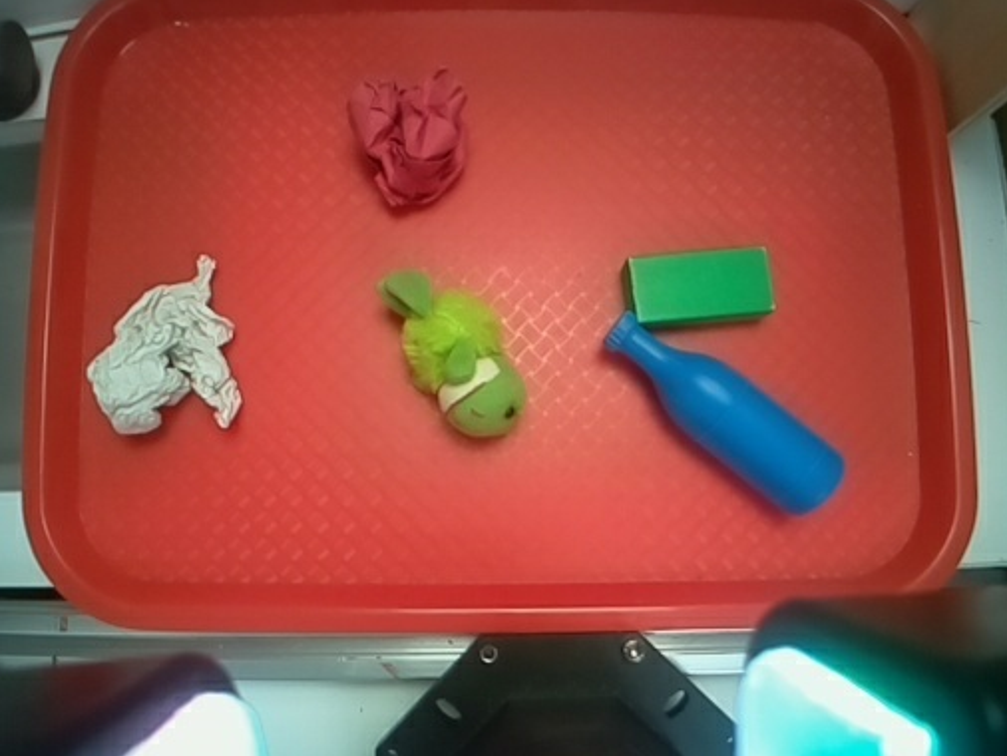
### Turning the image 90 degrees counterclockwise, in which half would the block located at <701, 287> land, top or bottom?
top

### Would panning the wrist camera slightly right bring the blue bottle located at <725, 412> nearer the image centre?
yes

